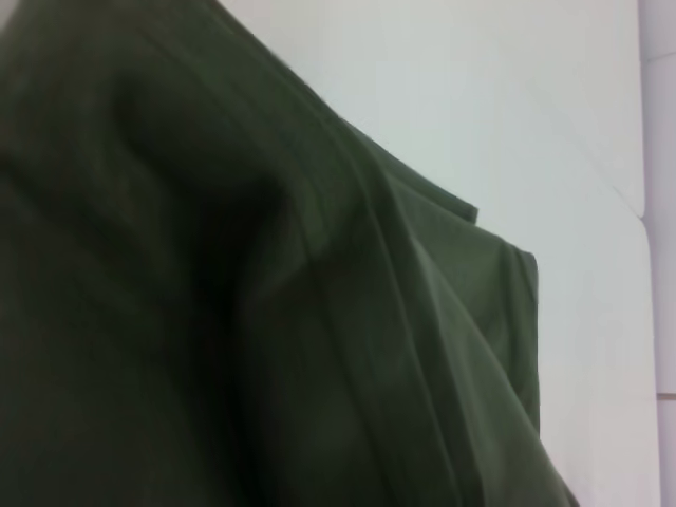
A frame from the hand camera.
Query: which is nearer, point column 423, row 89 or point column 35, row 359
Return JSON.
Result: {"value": "point column 35, row 359"}
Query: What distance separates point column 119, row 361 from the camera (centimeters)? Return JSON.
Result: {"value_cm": 16.7}
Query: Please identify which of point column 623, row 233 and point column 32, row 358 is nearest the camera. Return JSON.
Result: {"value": "point column 32, row 358"}
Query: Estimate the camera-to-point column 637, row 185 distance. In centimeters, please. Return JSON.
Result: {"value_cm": 65.8}
